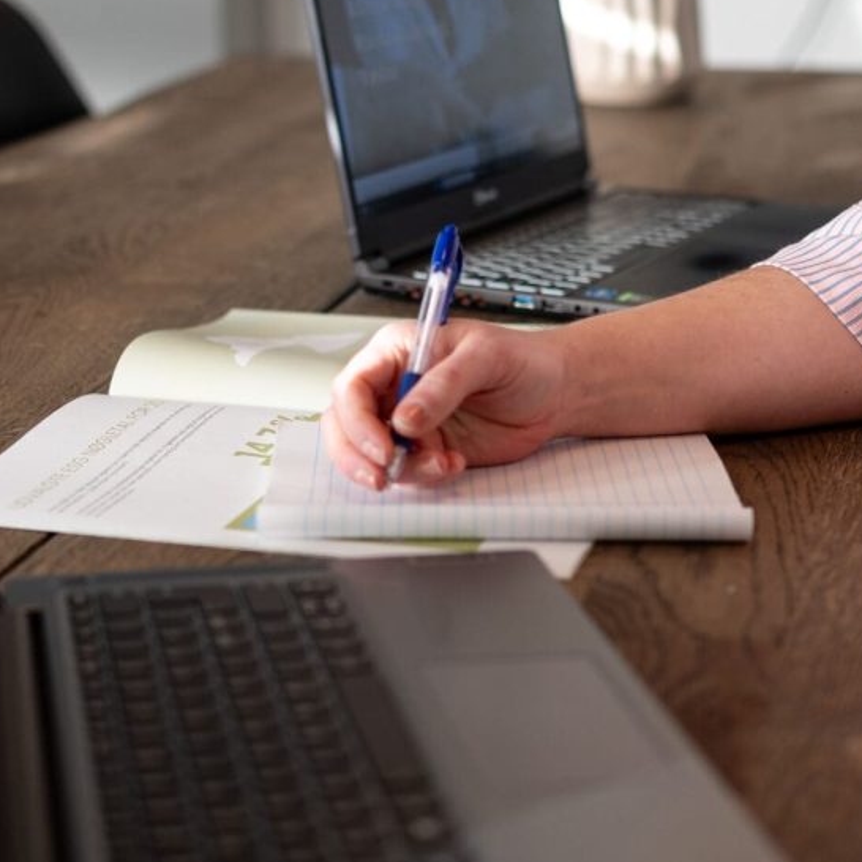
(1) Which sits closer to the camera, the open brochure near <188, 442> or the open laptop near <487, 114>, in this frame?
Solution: the open brochure
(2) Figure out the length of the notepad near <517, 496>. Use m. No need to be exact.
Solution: 0.2 m
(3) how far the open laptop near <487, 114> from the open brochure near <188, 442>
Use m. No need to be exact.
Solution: 0.5 m
